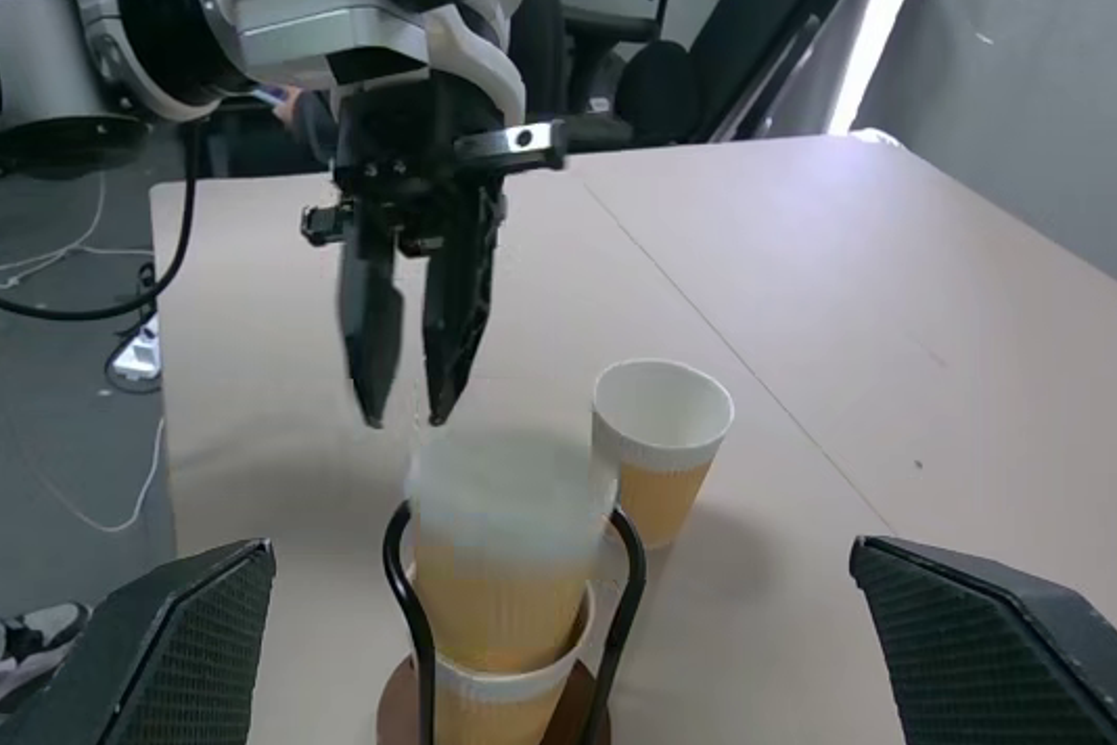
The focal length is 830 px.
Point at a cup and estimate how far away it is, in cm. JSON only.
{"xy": [662, 415], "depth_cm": 44.8}
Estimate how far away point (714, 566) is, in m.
0.449
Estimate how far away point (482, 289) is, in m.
0.287
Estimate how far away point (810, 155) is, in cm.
91.3
